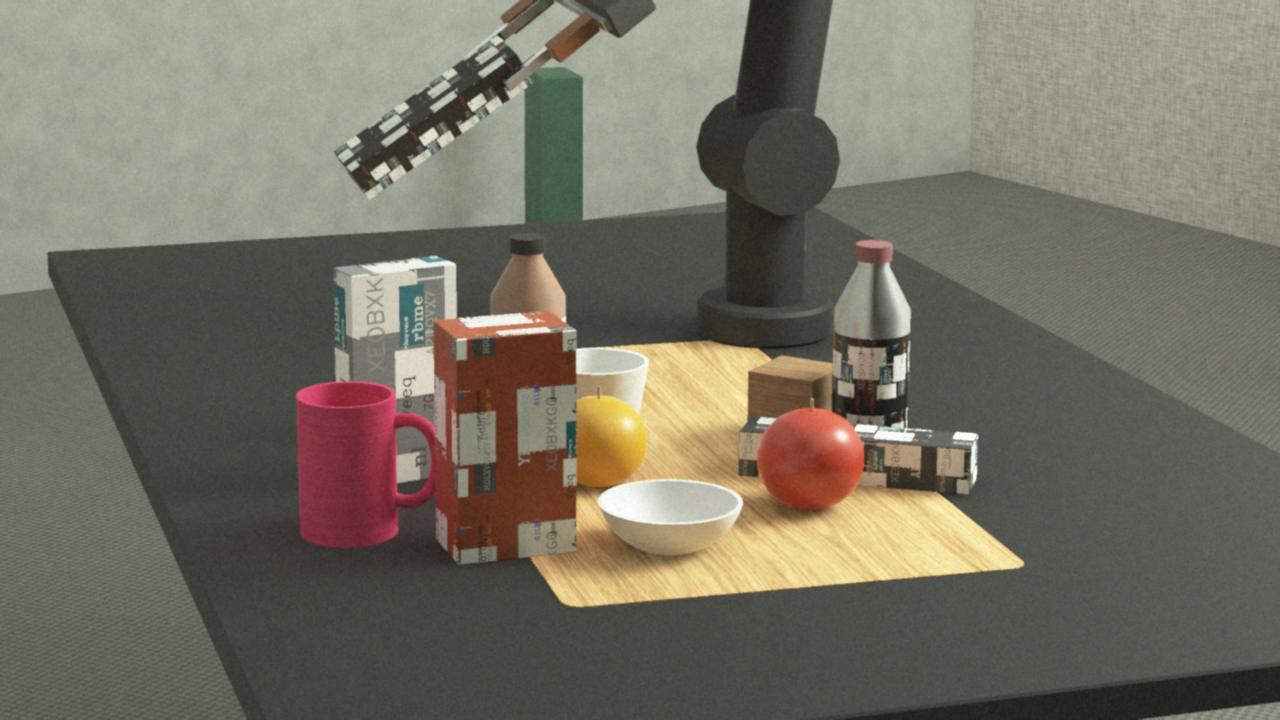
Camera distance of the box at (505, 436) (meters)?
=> Around 1.92 metres
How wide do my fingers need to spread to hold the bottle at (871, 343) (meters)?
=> Around 0.06 metres
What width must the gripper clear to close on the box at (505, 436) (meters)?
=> Around 0.10 metres
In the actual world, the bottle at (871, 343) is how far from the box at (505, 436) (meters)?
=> Around 0.38 metres
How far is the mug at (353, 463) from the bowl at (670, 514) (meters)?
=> Around 0.25 metres
